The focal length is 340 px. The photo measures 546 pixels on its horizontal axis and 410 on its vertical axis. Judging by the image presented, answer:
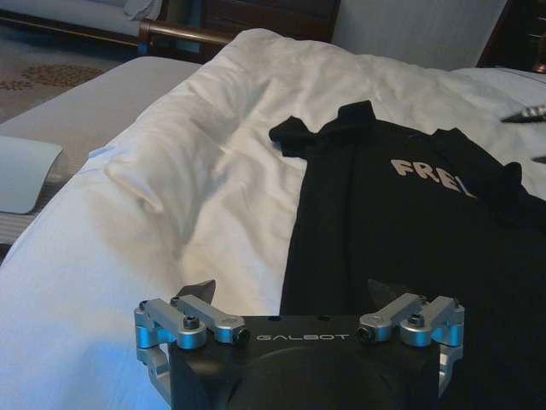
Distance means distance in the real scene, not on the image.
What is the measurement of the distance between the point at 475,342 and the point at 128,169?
367mm

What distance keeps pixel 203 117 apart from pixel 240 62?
0.461 metres

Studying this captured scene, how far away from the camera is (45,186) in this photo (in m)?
0.629

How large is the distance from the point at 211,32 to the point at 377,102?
1154 mm

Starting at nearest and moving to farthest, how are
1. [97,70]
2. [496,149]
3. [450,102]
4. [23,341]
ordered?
[23,341]
[496,149]
[450,102]
[97,70]

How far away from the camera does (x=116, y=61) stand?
2.981 meters

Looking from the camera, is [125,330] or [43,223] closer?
[125,330]

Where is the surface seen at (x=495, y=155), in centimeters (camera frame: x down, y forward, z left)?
(-11.3, 70.2, -46.7)

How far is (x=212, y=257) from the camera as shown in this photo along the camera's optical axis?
34.2 cm

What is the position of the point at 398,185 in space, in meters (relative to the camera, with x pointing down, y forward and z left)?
(-0.034, 0.491, -0.183)

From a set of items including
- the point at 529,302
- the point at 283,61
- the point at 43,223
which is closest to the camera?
the point at 43,223

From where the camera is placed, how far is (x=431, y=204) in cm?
46.3

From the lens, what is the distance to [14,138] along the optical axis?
0.622m

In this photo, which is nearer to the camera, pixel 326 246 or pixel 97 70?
pixel 326 246

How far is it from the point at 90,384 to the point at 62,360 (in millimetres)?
23

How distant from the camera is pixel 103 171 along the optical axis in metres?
0.346

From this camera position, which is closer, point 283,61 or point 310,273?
point 310,273

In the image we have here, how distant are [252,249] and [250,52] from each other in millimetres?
981

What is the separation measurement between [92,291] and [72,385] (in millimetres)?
60

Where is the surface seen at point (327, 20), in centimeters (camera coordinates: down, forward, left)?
(-160.5, 284.8, -45.9)

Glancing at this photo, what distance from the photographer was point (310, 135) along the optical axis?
21.39 inches

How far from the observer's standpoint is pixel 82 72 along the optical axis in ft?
8.550

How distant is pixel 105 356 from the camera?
208 mm
